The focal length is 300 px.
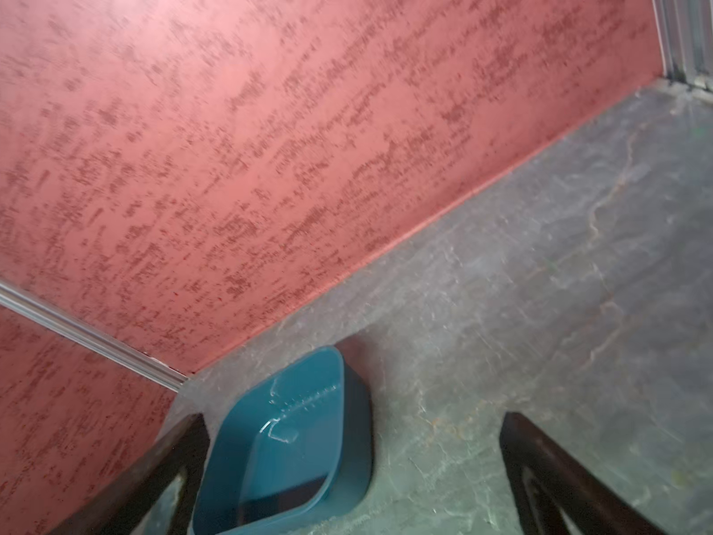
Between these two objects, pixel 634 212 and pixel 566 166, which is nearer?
pixel 634 212

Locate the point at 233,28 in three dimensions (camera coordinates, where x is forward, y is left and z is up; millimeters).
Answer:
(372, 156, 282)

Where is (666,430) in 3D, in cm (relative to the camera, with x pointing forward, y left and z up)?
(20.0, -20.2, -9.9)

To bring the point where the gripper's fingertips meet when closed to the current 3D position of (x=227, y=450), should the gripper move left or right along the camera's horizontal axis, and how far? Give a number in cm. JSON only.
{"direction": "left", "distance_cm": 18.3}

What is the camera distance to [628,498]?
19.4cm

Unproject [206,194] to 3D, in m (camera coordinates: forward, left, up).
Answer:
(0.517, 0.261, 0.119)

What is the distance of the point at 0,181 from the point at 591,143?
0.93m

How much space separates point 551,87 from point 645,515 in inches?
17.10

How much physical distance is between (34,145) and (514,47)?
28.77 inches

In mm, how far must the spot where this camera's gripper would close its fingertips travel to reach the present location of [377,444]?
272

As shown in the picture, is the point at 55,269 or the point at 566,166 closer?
the point at 566,166

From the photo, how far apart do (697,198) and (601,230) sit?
6.8cm

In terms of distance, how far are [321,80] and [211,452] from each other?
1.636ft

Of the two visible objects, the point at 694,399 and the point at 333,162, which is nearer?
the point at 694,399

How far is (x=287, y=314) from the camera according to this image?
71.2 cm

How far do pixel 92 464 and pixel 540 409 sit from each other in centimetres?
91.9

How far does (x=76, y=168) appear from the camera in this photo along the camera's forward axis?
0.49m

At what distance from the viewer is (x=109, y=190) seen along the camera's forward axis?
1.701 feet

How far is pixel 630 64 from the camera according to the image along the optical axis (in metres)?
0.39

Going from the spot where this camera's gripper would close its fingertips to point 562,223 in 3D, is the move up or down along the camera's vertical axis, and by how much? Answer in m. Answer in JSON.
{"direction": "up", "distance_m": 0.096}

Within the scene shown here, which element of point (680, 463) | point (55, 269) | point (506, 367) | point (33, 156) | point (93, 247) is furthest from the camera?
point (55, 269)

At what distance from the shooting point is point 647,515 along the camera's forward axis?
18.5 cm

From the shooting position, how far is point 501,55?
382 millimetres

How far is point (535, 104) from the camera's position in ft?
1.36

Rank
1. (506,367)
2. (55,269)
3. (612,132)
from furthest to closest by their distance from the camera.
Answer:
(55,269), (612,132), (506,367)

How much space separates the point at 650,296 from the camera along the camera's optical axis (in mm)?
247

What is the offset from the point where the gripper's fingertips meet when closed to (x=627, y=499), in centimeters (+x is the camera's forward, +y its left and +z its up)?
(9.8, -17.2, -8.8)
